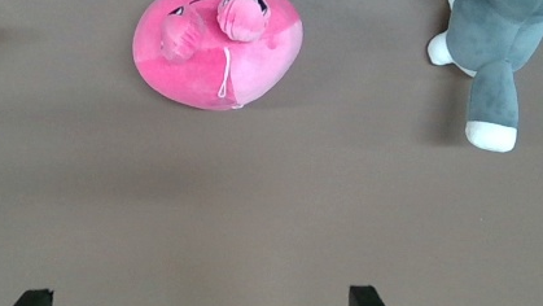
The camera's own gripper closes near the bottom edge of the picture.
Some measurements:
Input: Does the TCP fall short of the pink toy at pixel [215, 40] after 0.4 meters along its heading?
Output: no
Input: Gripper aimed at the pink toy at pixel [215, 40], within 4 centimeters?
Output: no
